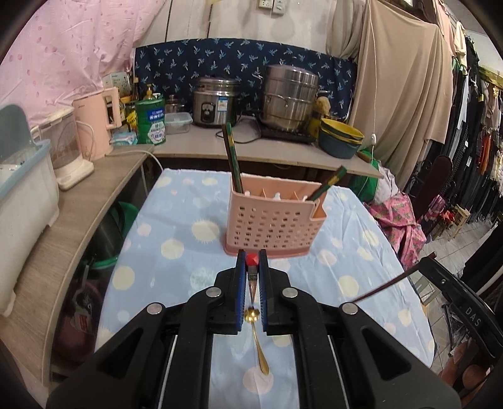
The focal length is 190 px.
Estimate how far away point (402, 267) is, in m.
0.398
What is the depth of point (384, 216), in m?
0.888
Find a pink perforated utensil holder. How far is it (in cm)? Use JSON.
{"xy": [285, 226], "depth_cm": 33.7}
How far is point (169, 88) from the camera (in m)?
1.005
